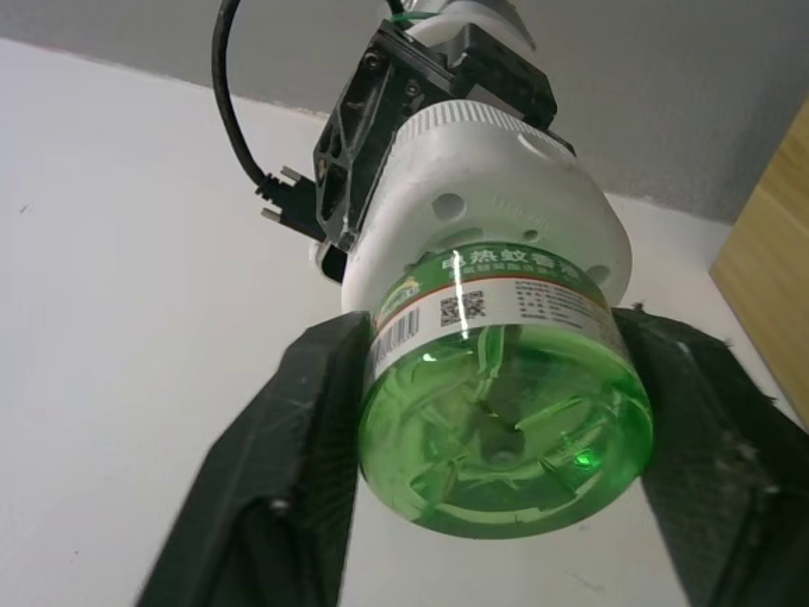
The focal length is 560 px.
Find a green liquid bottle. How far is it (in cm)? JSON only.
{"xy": [508, 421], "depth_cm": 7.7}
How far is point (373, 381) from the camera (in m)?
0.075
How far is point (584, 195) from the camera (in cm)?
10.4
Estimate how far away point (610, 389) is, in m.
0.074
